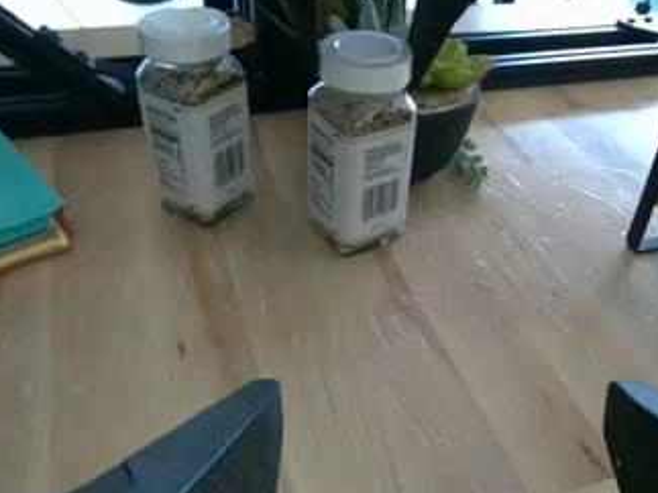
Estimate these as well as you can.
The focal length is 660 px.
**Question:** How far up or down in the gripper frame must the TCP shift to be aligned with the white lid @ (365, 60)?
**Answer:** 5.0 centimetres up

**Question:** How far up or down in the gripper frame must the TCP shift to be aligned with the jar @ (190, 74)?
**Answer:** 4.3 centimetres up

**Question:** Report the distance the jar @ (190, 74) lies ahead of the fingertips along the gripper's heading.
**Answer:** 24.0 centimetres

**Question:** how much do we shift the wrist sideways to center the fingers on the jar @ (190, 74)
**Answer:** 10.6 centimetres to the left

